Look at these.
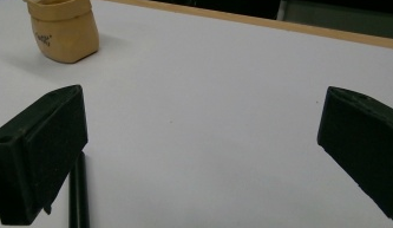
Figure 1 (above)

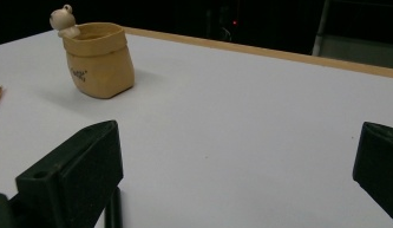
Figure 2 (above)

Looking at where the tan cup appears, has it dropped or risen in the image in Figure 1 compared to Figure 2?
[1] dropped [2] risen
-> [2]
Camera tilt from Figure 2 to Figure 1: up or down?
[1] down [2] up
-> [1]
